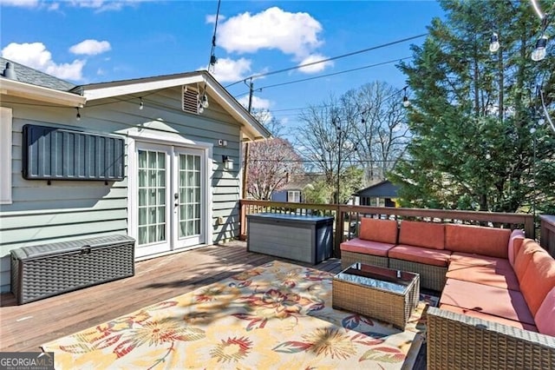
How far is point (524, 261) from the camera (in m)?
2.602
